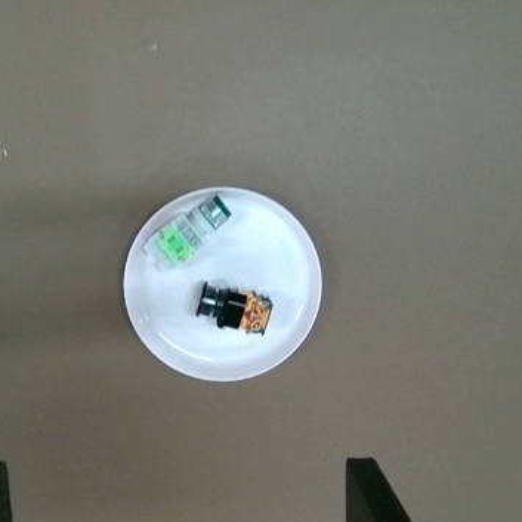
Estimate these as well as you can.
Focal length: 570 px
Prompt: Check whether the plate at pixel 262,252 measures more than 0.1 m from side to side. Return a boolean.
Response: true

